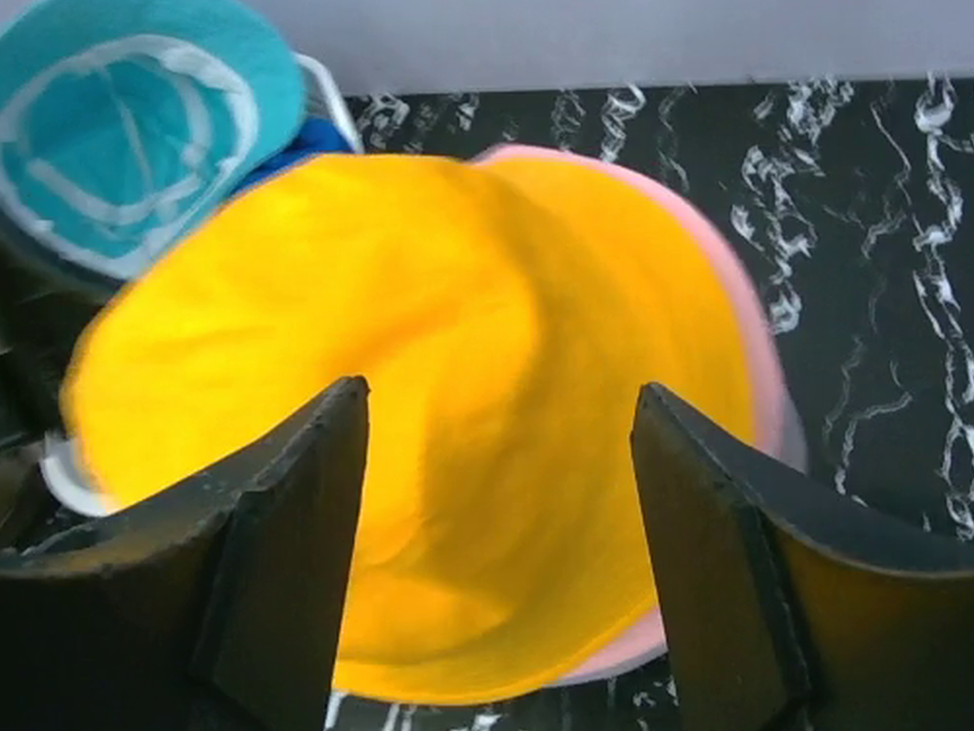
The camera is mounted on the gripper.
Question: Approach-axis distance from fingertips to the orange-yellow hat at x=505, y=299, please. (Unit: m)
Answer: 0.043 m

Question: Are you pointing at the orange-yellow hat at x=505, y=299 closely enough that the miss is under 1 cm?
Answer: No

